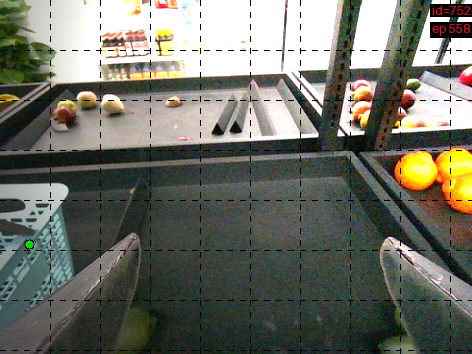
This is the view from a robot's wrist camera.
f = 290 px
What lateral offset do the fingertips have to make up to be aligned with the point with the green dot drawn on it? 0.278 m left.
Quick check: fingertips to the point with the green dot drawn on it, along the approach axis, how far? 0.210 m.
